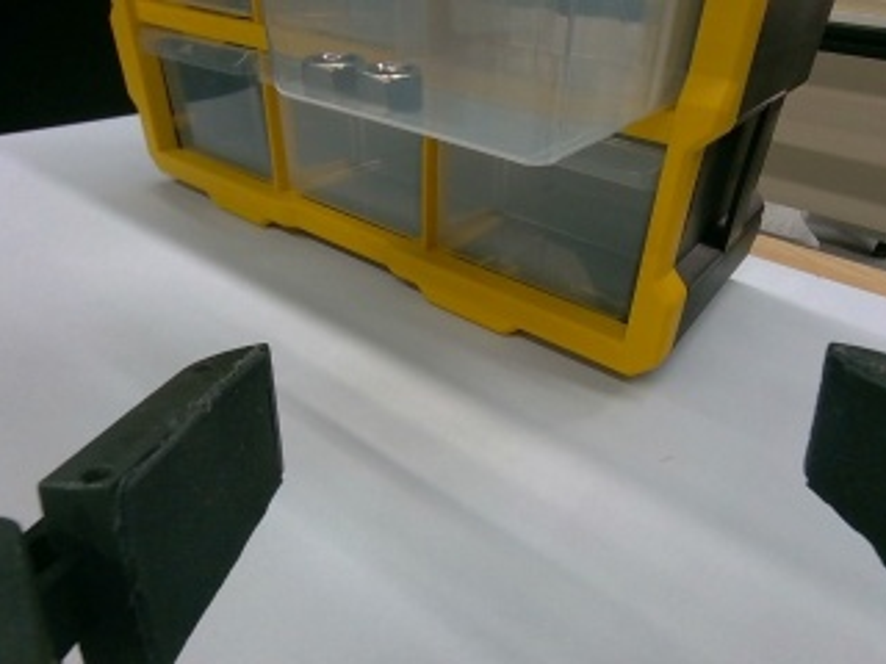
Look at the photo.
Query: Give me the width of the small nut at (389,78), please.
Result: 1.3 cm
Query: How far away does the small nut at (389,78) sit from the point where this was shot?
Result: 17.9 cm
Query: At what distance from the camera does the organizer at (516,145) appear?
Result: 16.1 cm
